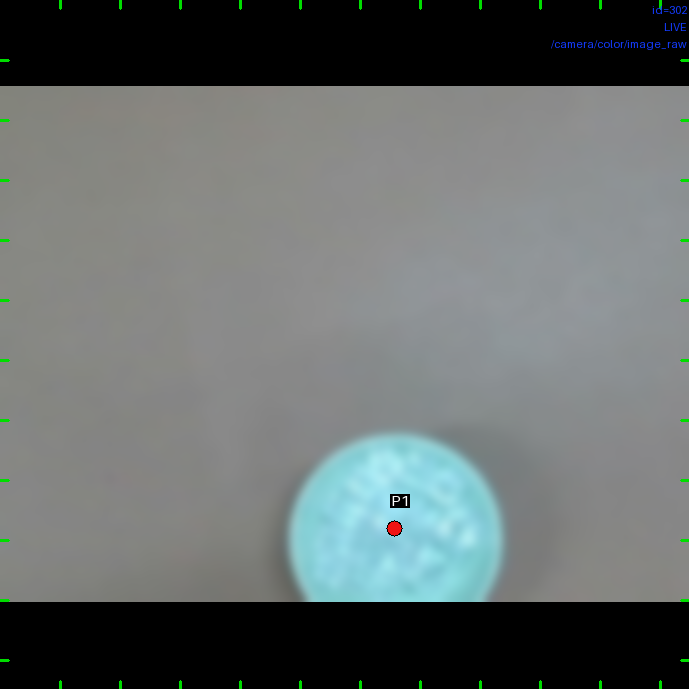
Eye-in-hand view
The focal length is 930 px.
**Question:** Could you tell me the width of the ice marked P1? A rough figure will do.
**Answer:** 4 in.

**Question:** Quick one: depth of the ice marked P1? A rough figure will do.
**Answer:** 24 in.

